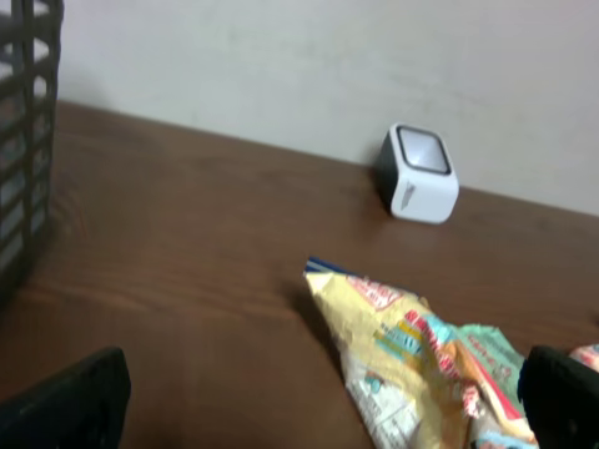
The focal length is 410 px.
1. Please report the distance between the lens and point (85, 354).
10.1 inches.
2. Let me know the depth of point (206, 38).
20.8 inches.
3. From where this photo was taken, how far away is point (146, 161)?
18.5 inches.
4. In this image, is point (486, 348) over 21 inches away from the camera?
No.
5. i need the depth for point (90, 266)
12.5 inches.
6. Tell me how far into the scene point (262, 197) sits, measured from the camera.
18.6 inches.
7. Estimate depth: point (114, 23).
20.3 inches.
